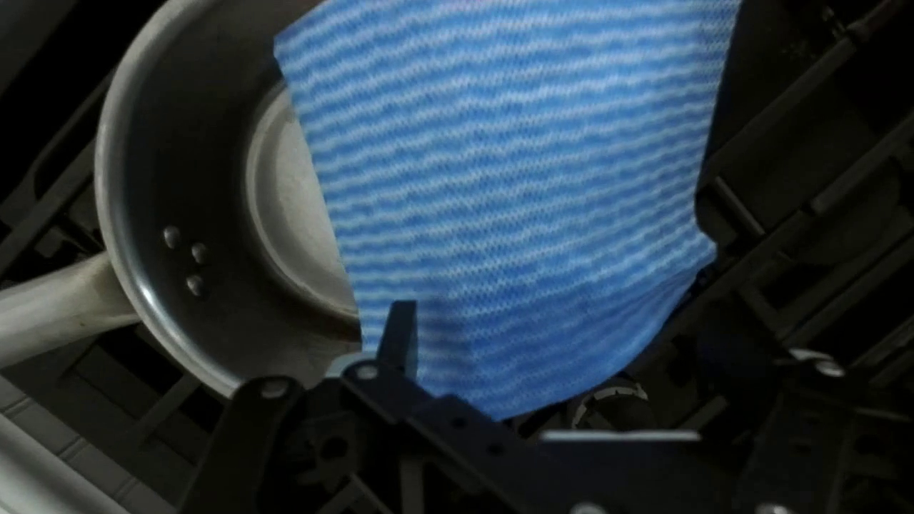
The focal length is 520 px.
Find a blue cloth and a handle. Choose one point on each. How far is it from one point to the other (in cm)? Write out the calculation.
Blue cloth: pixel (505, 115), depth ≈ 15.4 cm
Handle: pixel (68, 305), depth ≈ 16.8 cm
Offset in the image plane ≈ 15.1 cm
Depth offset = 16.8 − 15.4 = 1.4 cm
Straight-line distance = √(offset in the image plane² + depth offset²) = √(15.1² + 1.4²) = 15.2 cm
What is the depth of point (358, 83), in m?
0.160
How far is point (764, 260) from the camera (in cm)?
25.5
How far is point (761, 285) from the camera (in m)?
0.285
